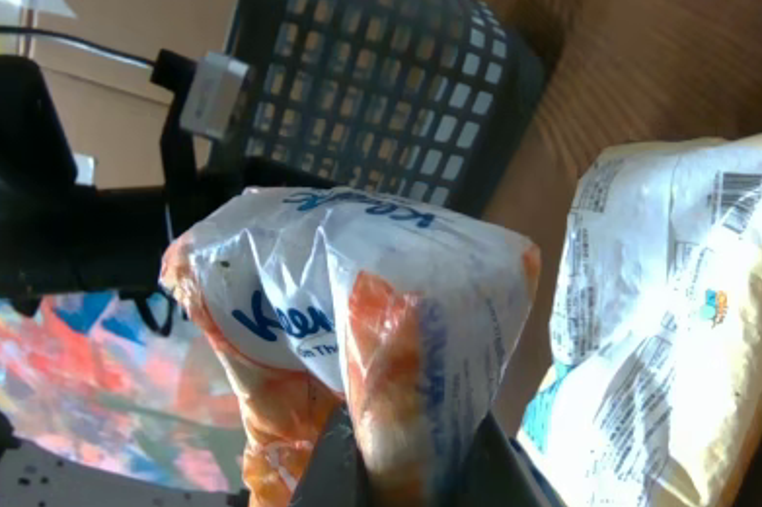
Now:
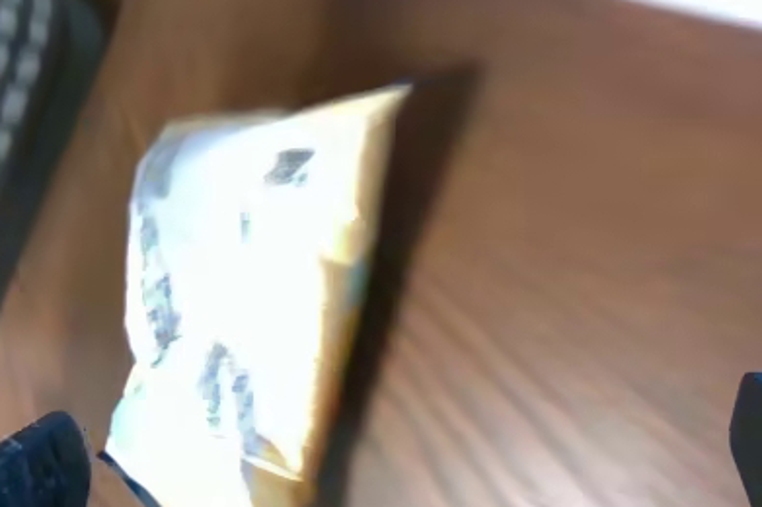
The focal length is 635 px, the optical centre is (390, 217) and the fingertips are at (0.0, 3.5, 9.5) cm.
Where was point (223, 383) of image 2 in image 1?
[636, 397]
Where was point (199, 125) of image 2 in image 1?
[638, 149]
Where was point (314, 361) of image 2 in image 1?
[737, 395]
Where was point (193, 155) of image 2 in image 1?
[632, 175]
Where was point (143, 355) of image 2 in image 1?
[560, 358]
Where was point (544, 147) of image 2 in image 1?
out of view
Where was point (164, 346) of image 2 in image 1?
[582, 352]
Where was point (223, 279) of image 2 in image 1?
[647, 298]
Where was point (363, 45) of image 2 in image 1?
out of view
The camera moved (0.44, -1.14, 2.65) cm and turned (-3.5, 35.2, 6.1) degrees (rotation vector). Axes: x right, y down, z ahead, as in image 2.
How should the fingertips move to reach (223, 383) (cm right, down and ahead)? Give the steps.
Same point in image 1: (636, 397)
Lens distortion: small
Without the rotation = (636, 397) rotated by (3.5, -35.2, -6.1) degrees = (246, 343)
Disparity in y = 343 - 383 = -40 px
Pixels from centre = 343 - 217 = 126 px
Depth = (focal length * move down - pixels from centre * move ahead) / disparity = (635 * (-1.14) - 126 * 2.65) / (-40) = (-723.9 - 333.9) / (-40) = -1057.8 / (-40) = 26.4 cm
Right of the camera = (x - centre x) * depth / focal length = (223 - 390) * 26.4 / 635 = -6.9 cm
Down from the camera = (y - centre y) * depth / focal length = (383 - 217) * 26.4 / 635 = 6.9 cm
Offset = (right, down, depth) - fingertips = (-6.9, 6.9, 26.4) - (0.0, 3.5, 9.5) = (-6.9, 3.4, 16.9) cm
Would the fingertips close on that exact spot? no
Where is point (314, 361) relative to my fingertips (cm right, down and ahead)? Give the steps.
Same point in image 1: (737, 395)
Lens distortion: small
Without the rotation = (737, 395) rotated by (3.5, -35.2, -6.1) degrees = (329, 321)
Disparity in y = 321 - 361 = -40 px
Pixels from centre = 321 - 217 = 104 px
Depth = (focal length * move down - pixels from centre * move ahead) / disparity = (635 * (-1.14) - 104 * 2.65) / (-40) = (-723.9 - 275.6) / (-40) = -999.5 / (-40) = 25.0 cm
Right of the camera = (x - centre x) * depth / focal length = (314 - 390) * 25.0 / 635 = -3.0 cm
Down from the camera = (y - centre y) * depth / focal length = (361 - 217) * 25.0 / 635 = 5.7 cm
Offset = (right, down, depth) - fingertips = (-3.0, 5.7, 25.0) - (0.0, 3.5, 9.5) = (-3.0, 2.2, 15.5) cm
Would the fingertips close on that exact spot? no
